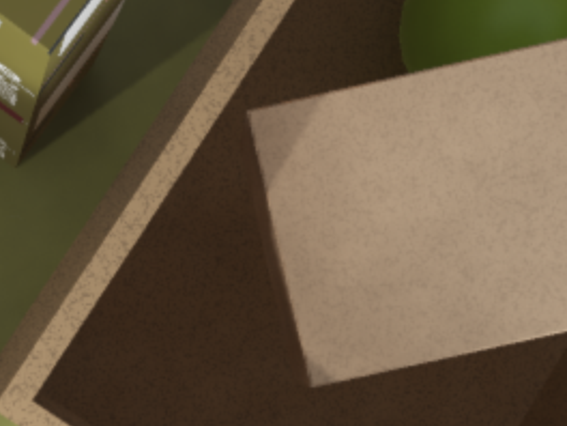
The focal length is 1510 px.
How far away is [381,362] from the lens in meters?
0.440

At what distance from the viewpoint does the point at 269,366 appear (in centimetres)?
61.5

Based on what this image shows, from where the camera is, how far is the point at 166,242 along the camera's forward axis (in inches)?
24.02

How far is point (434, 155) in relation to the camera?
445mm

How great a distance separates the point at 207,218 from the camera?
614mm

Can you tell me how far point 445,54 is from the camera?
0.573m

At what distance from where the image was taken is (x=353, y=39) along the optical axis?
632mm

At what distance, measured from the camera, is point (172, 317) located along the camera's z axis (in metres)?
0.608
